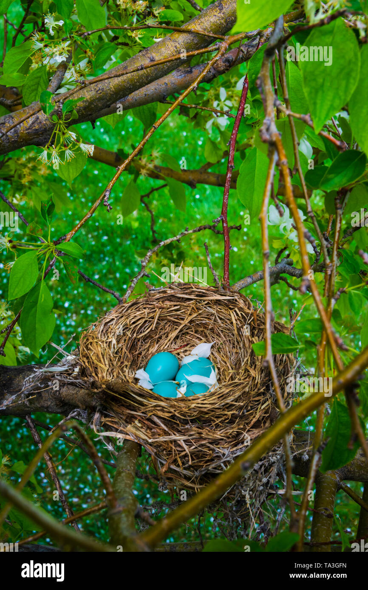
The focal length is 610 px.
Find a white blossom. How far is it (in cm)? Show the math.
Location: (286, 223)
Endpoints: (269, 206), (313, 251)
Span in pixels = √((313 - 269)² + (251 - 206)²) = 63 px
Actual span ≈ 4.3 cm
Distance = focal length · actual span / span in pixels = 610 · 4.3 / 63 = 41.6 cm
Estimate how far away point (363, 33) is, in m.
0.215
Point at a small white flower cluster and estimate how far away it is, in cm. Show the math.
Location: (65, 150)
Endpoints: (37, 159), (93, 145)
Span in pixels = √((93 - 37)² + (159 - 145)²) = 58 px
Actual span ≈ 3.6 cm
Distance = focal length · actual span / span in pixels = 610 · 3.6 / 58 = 37.9 cm
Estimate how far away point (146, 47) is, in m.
0.397
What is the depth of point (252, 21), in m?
0.209
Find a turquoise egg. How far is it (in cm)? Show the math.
Location: (195, 369)
Endpoints: (175, 378), (213, 363)
Span in pixels = √((213 - 175)² + (378 - 363)²) = 41 px
Actual span ≈ 3.1 cm
Distance = focal length · actual span / span in pixels = 610 · 3.1 / 41 = 46.1 cm
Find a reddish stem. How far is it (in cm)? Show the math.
Location: (230, 178)
Endpoints: (226, 285), (245, 76)
Span in pixels = √((245 - 226)² + (285 - 76)²) = 210 px
Actual span ≈ 13.5 cm
Distance = focal length · actual span / span in pixels = 610 · 13.5 / 210 = 39.2 cm
